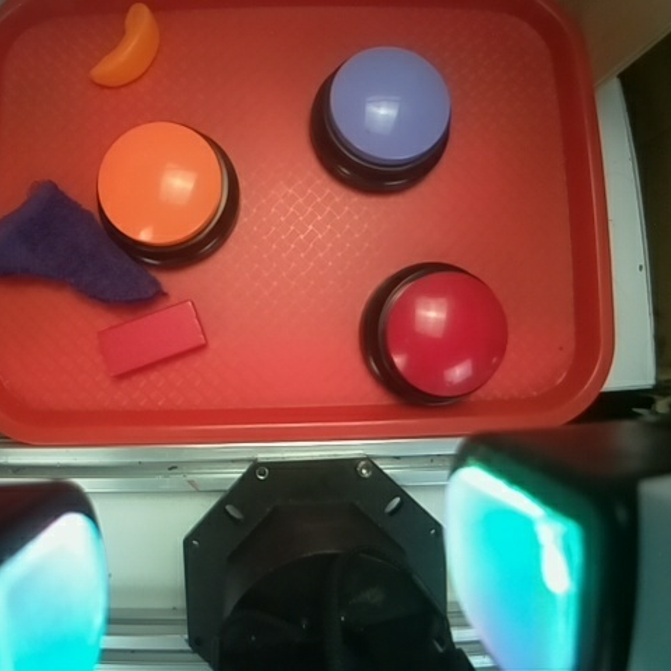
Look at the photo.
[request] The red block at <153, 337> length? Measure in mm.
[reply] approximately 62 mm
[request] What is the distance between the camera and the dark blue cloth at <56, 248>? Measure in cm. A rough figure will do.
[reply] approximately 28 cm
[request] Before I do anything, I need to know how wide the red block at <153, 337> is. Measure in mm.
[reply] approximately 30 mm
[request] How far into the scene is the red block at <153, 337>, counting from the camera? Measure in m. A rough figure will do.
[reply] approximately 0.28 m
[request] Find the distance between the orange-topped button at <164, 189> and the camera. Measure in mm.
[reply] approximately 257 mm
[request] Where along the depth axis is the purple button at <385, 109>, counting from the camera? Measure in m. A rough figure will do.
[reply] approximately 0.26 m
